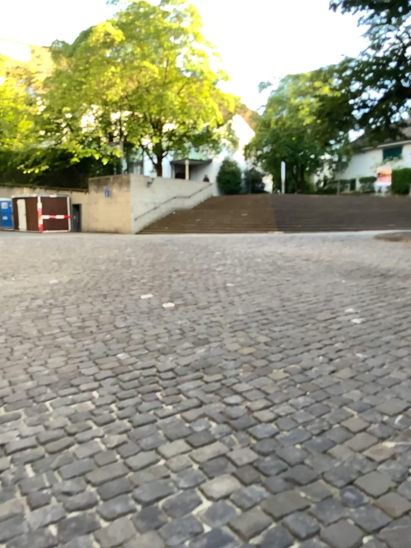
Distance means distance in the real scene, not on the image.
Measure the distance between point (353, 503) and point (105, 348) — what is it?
8.02ft

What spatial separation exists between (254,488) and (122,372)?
159 cm

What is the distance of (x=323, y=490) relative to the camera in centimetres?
200

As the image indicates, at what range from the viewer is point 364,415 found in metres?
2.64

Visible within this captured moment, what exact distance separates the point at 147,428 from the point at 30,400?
34.9 inches

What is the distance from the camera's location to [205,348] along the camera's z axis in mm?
3820

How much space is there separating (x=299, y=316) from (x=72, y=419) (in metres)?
2.71

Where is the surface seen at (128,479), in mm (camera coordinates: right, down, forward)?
(-353, 980, 2082)

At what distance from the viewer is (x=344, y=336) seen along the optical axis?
3998 millimetres

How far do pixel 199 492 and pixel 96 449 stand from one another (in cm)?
63

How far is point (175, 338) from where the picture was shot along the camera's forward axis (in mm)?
4082

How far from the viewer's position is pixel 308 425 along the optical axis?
2.55 meters

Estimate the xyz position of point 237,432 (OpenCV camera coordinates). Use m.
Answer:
(0.18, 0.91, 2.49)

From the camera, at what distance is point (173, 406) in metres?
2.81

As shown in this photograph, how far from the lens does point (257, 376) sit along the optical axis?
3229mm

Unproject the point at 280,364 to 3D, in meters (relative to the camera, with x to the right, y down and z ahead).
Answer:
(0.58, 0.74, 3.45)

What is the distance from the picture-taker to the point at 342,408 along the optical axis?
8.98ft
